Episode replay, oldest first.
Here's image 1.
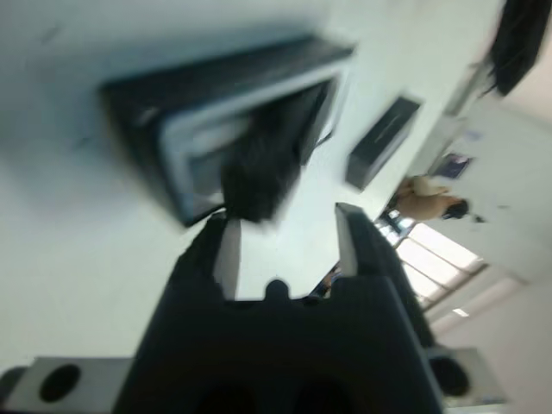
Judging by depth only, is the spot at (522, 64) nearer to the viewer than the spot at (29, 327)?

Nope

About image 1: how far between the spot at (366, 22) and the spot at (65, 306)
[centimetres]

20.7

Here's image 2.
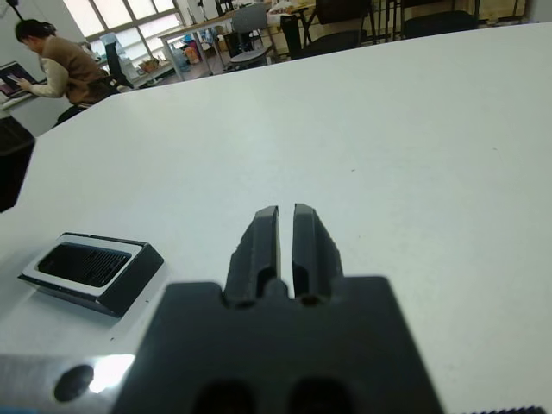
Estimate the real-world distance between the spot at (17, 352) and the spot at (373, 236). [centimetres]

25.5

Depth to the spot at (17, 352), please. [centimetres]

16.7

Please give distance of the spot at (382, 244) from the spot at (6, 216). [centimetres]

49.0

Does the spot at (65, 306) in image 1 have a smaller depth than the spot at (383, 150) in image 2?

Yep

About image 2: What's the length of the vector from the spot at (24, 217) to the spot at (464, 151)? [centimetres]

50.5

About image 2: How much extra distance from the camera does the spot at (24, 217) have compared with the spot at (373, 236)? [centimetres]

15.5

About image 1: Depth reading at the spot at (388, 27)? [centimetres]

17.1

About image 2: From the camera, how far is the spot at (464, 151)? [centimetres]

21.2

